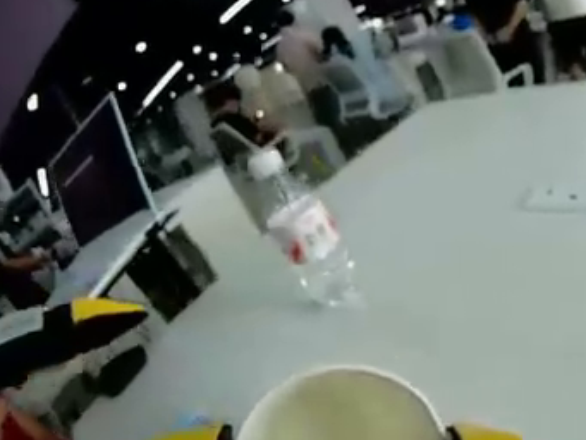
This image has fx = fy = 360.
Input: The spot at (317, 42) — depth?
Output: 299.0 centimetres
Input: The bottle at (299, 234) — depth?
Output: 34.2 centimetres
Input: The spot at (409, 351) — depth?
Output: 27.2 centimetres
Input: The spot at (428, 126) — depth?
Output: 80.8 centimetres
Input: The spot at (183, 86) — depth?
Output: 454.3 centimetres
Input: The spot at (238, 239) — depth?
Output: 211.6 centimetres
